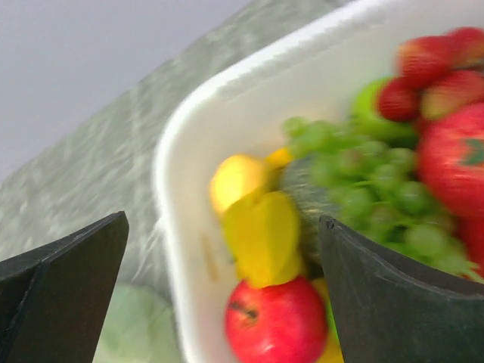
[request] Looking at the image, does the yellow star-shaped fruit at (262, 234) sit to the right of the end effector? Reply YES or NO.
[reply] YES
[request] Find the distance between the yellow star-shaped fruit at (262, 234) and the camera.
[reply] ~22.4 centimetres
